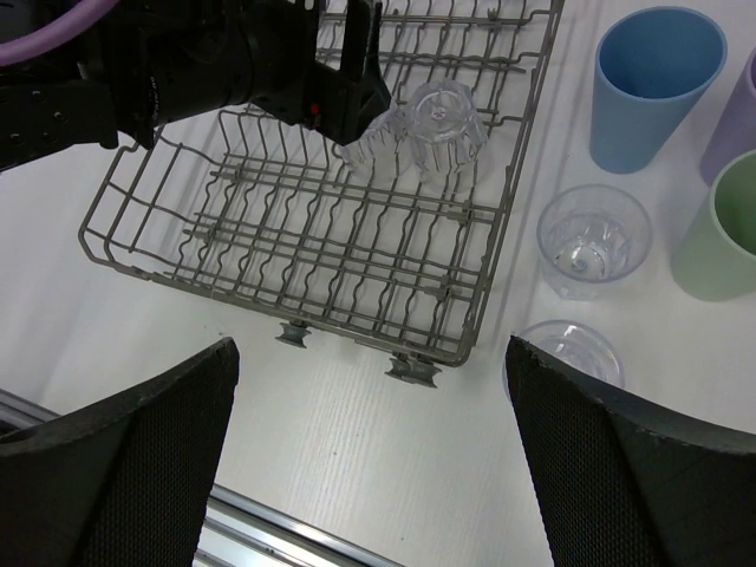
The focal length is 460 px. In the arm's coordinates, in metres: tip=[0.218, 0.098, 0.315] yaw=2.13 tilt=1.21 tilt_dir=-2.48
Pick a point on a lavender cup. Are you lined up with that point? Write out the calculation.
Lavender cup: at (738, 112)
Spot straight below the gripper: (463, 410)
Gap right in the image ≈ 0.227 m
Gap up in the image ≈ 0.200 m
Image right, in the arm's axes = (cos(yaw), sin(yaw)) = (cos(2.13), sin(2.13)) = (-0.531, 0.848)
Image up, in the arm's axes = (-sin(yaw), cos(yaw)) = (-0.848, -0.531)
Move = gap right · image right + gap up · image up = 0.227 · (-0.531, 0.848) + 0.200 · (-0.848, -0.531) = (-0.290, 0.086) m
New position = tip + move = (0.218, 0.098) + (-0.290, 0.086) = (-0.072, 0.184) m
Length of the move = √((-0.290)² + 0.086²) = 0.302 m
Lined up (within 0.02 m)? 0.302 ≥ 0.02, so no
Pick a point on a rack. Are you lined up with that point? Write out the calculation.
Rack: at (236, 236)
Spot straight below the gripper: (463, 410)
Gap right in the image ≈ -0.252 m
Gap up in the image ≈ 0.206 m
Image right, in the arm's axes = (cos(yaw), sin(yaw)) = (cos(2.13), sin(2.13)) = (-0.531, 0.848)
Image up, in the arm's axes = (-sin(yaw), cos(yaw)) = (-0.848, -0.531)
Move = gap right · image right + gap up · image up = -0.252 · (-0.531, 0.848) + 0.206 · (-0.848, -0.531) = (-0.041, -0.323) m
New position = tip + move = (0.218, 0.098) + (-0.041, -0.323) = (0.177, -0.225) m
Length of the move = √((-0.041)² + (-0.323)²) = 0.326 m
Lined up (within 0.02 m)? 0.326 ≥ 0.02, so no
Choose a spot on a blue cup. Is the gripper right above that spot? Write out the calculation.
Blue cup: at (656, 83)
Spot straight below the gripper: (463, 410)
Gap right in the image ≈ 0.194 m
Gap up in the image ≈ 0.266 m
Image right, in the arm's axes = (cos(yaw), sin(yaw)) = (cos(2.13), sin(2.13)) = (-0.531, 0.848)
Image up, in the arm's axes = (-sin(yaw), cos(yaw)) = (-0.848, -0.531)
Move = gap right · image right + gap up · image up = 0.194 · (-0.531, 0.848) + 0.266 · (-0.848, -0.531) = (-0.329, 0.023) m
New position = tip + move = (0.218, 0.098) + (-0.329, 0.023) = (-0.111, 0.121) m
Length of the move = √((-0.329)² + 0.023²) = 0.330 m
Lined up (within 0.02 m)? 0.330 ≥ 0.02, so no
